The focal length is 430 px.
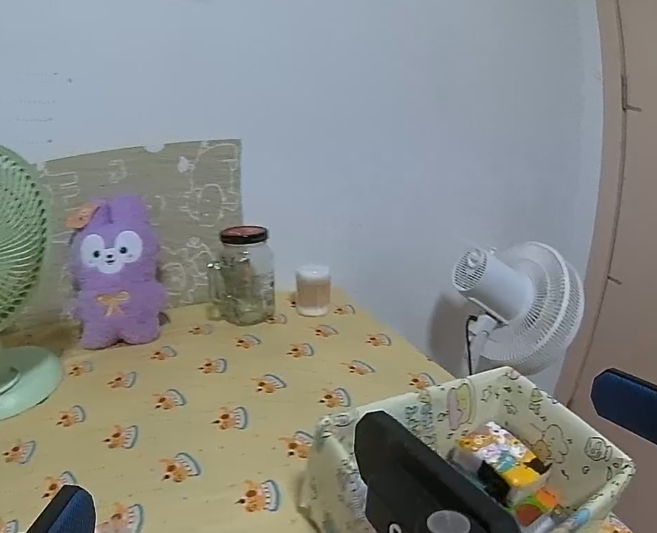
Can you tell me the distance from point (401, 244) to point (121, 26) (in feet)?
2.16

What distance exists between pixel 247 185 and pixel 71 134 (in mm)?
299

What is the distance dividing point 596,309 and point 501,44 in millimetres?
799

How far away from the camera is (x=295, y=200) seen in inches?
29.55

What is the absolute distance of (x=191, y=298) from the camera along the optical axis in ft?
2.32

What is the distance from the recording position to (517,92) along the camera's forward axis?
91.9cm

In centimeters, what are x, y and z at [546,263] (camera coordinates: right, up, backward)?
(45.1, 3.0, -80.8)

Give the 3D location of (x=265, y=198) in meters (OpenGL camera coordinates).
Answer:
(-0.104, 0.119, -0.724)

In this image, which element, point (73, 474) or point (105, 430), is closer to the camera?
point (73, 474)

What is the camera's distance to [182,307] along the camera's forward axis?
69.8 cm

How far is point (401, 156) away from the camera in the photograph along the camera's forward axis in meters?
0.82

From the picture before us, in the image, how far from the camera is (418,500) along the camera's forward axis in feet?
0.23

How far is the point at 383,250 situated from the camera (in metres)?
0.86

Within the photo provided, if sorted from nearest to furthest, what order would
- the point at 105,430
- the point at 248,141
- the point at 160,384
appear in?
the point at 105,430 → the point at 160,384 → the point at 248,141

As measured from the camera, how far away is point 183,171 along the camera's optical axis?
0.65 metres

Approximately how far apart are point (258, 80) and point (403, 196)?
0.36m

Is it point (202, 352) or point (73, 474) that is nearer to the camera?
point (73, 474)

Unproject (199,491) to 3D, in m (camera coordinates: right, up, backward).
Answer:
(-0.106, -0.187, -0.311)

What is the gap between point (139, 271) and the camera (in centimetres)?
56.2

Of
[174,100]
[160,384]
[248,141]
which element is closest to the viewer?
[160,384]

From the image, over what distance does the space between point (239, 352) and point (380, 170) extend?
456 mm

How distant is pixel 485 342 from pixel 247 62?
68.7cm

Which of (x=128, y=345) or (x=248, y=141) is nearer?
(x=128, y=345)
